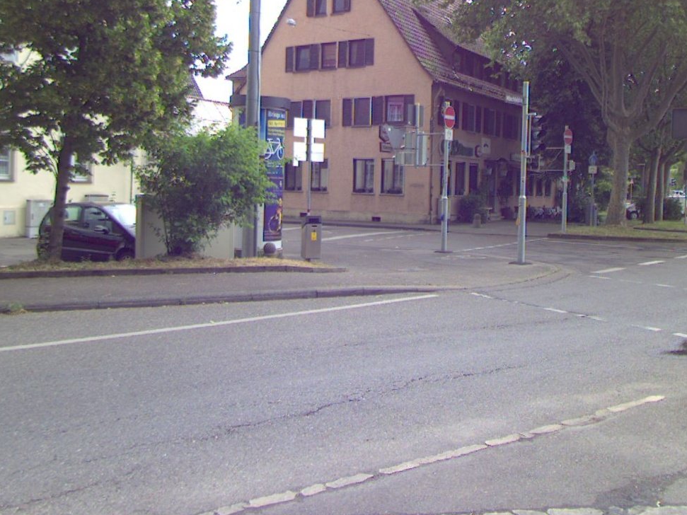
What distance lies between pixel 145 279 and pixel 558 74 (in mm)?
30520

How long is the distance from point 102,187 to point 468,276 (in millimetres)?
17053

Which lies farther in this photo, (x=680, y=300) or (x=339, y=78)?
(x=339, y=78)

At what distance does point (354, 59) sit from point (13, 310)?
92.7 ft

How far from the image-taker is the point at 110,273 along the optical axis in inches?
405

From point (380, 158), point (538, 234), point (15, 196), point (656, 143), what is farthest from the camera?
point (656, 143)

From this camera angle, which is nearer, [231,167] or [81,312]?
[81,312]

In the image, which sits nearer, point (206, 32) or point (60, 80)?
point (60, 80)

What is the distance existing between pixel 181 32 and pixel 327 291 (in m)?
4.73

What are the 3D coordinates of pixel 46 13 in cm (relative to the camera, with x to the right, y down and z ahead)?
(-426, -337, 982)

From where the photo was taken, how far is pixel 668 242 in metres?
22.7

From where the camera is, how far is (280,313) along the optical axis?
27.5ft

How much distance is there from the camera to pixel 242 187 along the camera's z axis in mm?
12541

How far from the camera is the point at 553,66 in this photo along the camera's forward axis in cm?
3746

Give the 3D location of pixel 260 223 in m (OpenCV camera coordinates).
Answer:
(-2.17, -0.87, 18.31)

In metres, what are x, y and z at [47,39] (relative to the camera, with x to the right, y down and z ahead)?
(-4.92, -3.48, 11.43)

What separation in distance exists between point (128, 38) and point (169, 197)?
337 centimetres

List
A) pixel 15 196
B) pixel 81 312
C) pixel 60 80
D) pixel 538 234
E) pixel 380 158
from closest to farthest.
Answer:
pixel 81 312
pixel 60 80
pixel 15 196
pixel 538 234
pixel 380 158

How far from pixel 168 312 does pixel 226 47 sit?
5.10 meters

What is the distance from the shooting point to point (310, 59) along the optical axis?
35.3 m

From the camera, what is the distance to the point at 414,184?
3251 centimetres

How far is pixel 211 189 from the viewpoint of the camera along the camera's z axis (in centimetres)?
1198

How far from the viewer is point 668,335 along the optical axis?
25.8 ft
